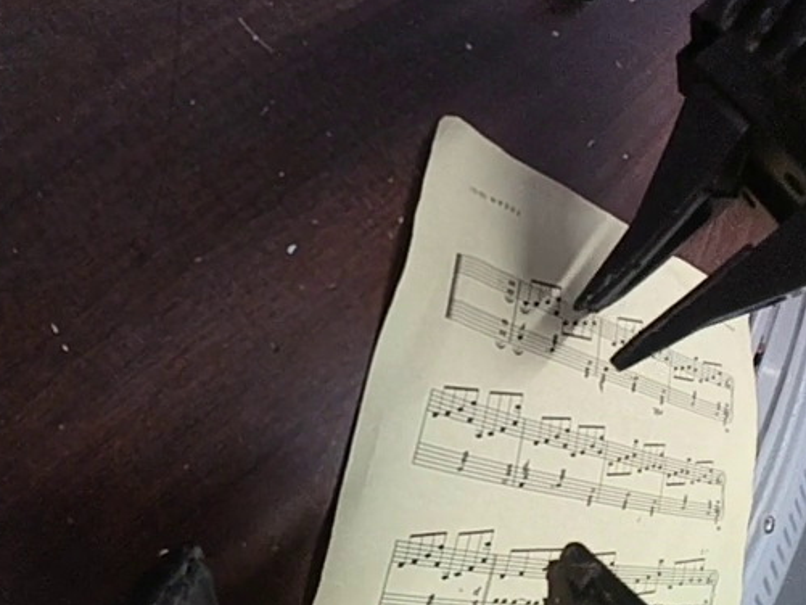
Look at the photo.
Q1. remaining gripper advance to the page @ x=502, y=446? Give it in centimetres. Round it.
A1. Roughly 7 centimetres.

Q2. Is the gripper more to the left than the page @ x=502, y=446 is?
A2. Yes

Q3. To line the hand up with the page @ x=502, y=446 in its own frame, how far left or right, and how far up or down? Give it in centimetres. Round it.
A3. 4 centimetres right and 3 centimetres down.

